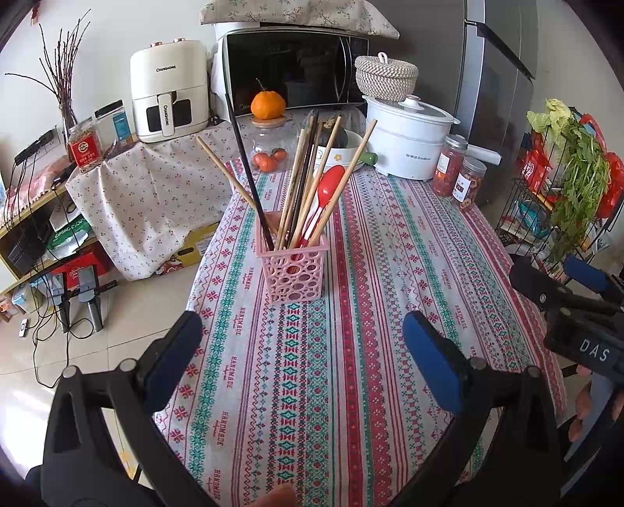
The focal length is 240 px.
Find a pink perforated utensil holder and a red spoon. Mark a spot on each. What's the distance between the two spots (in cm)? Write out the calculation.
Pink perforated utensil holder: pixel (293, 273), depth ≈ 27.1 cm
Red spoon: pixel (330, 180), depth ≈ 25.2 cm
Offset in the image plane ≈ 11.0 cm
Depth offset = 27.1 − 25.2 = 1.9 cm
Total distance = √(offset in the image plane² + depth offset²) = √(11.0² + 1.9²) = 11.2 cm
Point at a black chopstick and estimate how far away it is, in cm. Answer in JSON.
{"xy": [252, 185], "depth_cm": 25.3}
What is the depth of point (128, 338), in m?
0.55
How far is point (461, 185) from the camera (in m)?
0.43
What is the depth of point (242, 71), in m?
0.47
